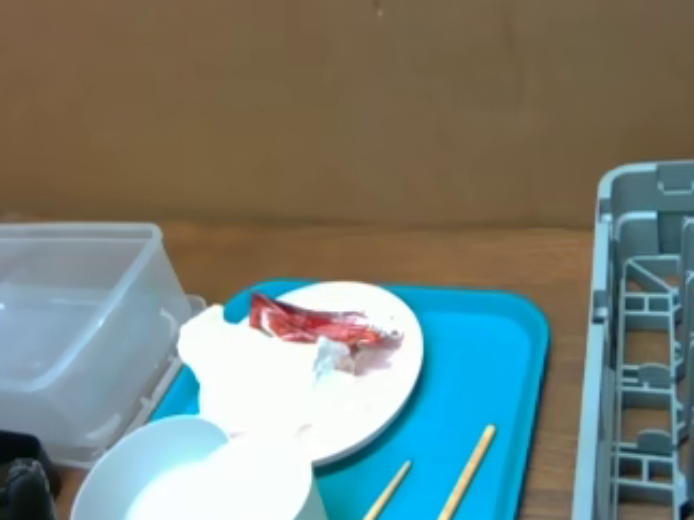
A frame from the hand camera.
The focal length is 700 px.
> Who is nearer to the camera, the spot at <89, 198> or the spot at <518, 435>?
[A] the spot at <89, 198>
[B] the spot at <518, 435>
B
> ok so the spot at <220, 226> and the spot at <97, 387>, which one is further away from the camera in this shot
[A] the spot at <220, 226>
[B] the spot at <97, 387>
A
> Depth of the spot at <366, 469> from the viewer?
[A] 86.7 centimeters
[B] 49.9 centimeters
B
